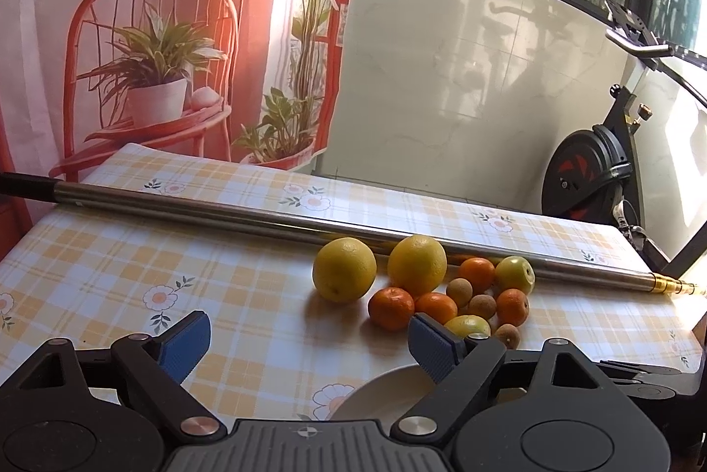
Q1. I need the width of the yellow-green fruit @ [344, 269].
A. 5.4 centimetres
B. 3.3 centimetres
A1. A

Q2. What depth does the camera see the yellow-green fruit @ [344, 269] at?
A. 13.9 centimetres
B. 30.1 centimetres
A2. B

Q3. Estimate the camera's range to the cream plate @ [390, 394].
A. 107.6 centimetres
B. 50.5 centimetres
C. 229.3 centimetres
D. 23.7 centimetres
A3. D

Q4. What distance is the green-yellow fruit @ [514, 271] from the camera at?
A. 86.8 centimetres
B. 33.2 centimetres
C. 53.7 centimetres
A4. B

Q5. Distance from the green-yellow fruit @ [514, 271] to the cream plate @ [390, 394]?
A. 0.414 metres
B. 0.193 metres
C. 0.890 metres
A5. B

